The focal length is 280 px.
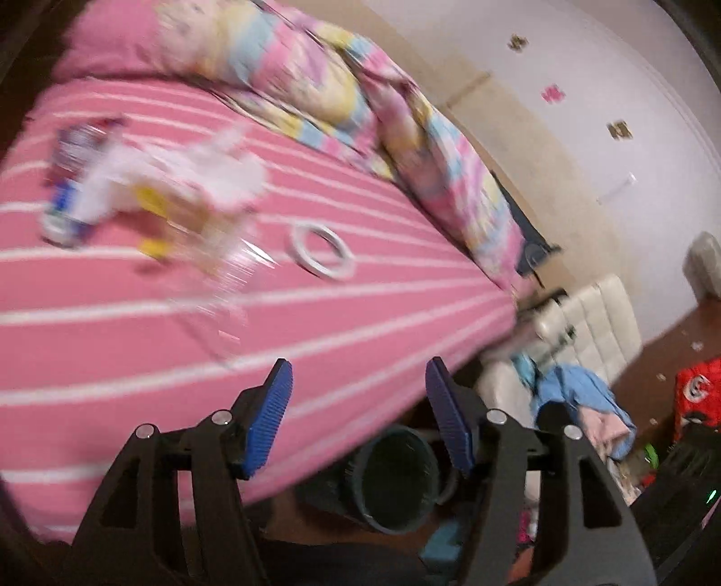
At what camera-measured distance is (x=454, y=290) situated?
68.6cm

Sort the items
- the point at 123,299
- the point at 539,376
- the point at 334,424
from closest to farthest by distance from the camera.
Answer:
the point at 123,299, the point at 334,424, the point at 539,376

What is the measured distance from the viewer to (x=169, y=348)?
19.4 centimetres

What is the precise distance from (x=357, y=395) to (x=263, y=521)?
19.14 inches

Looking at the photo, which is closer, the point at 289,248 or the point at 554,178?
the point at 289,248

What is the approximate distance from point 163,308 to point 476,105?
2.14 metres

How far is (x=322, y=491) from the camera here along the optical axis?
1.688 ft

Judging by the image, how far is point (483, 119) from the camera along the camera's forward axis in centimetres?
150.4

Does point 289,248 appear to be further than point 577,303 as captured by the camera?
No

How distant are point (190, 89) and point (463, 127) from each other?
5.940 ft

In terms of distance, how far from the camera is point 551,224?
4.381 feet

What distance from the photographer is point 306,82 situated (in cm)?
47.2

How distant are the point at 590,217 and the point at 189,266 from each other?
184.6cm

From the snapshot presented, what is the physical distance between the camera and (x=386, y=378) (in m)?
0.38

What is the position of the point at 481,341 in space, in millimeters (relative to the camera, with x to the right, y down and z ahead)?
(346, 132, 720)

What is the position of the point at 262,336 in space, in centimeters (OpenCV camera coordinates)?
(-9.7, 4.3, 26.8)

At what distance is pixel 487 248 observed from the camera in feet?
3.07

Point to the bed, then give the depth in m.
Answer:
(361, 316), 0.387 m
